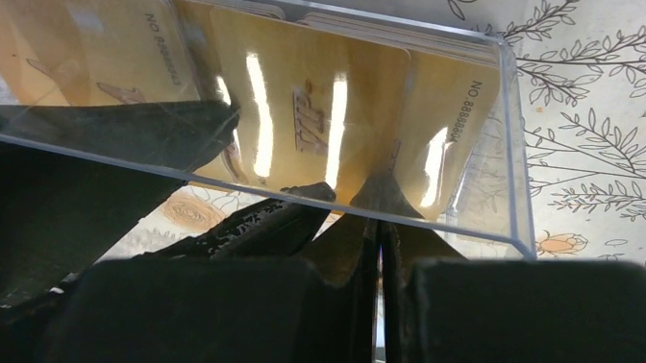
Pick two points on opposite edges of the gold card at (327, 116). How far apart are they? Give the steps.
Real size ≈ 5.2 cm
Edge pixels: (230, 95), (396, 132)
Size in the image = √((396 − 230)² + (132 − 95)²) = 170 px
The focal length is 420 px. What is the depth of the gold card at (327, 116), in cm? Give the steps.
Depth = focal length × real size ÷ size in the image = 420 × 5.2 ÷ 170 = 12.8 cm
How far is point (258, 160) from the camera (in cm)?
13.9
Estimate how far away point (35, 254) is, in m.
0.103
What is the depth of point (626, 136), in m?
0.129
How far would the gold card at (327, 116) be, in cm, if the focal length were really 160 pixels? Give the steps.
Depth = focal length × real size ÷ size in the image = 160 × 5.2 ÷ 170 = 4.9 cm
